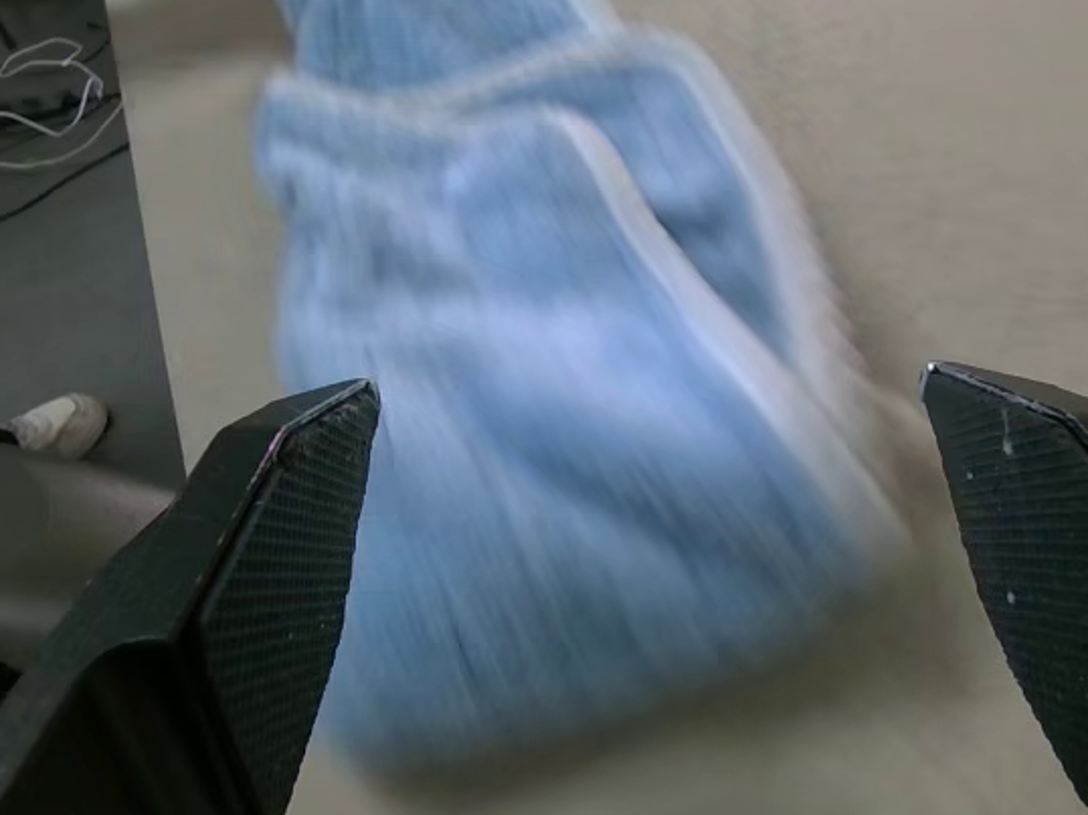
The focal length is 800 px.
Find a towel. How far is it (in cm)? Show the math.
Position in the image: (545, 225)
Endpoints: (280, 328), (823, 269)
Size in the image = √((823 - 280)² + (328 - 269)²) = 546 px
True size ≈ 13.4 cm
Distance = focal length × true size / size in the image = 800 × 13.4 / 546 = 19.6 cm
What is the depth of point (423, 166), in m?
0.222
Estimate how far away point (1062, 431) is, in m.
0.074
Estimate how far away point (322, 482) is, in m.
0.082
